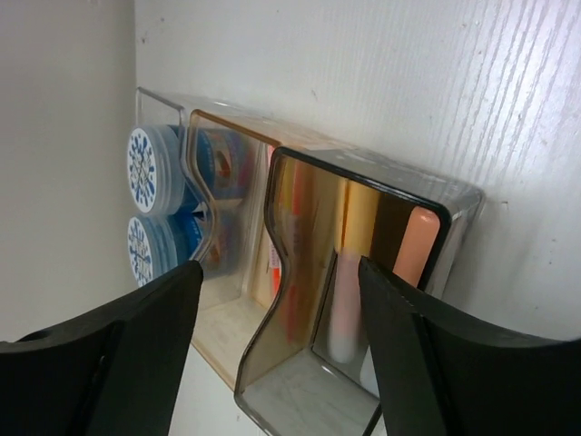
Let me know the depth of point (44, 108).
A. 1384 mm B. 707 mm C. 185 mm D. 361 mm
D
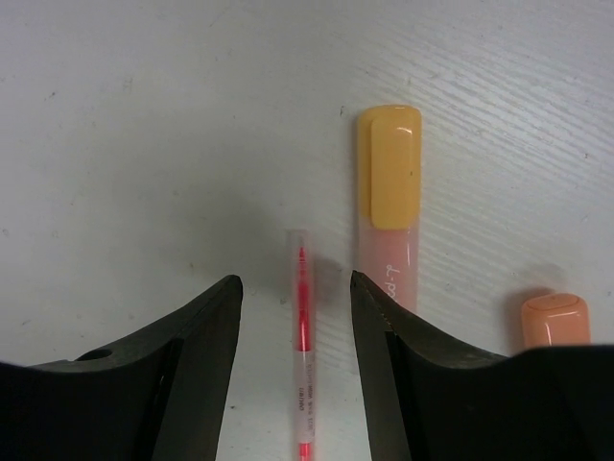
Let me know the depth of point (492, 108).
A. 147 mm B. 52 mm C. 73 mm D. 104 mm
A
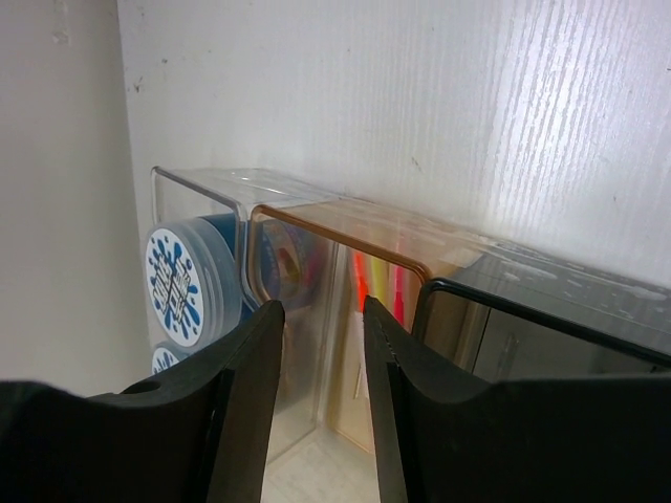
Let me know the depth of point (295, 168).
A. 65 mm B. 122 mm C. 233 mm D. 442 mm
C
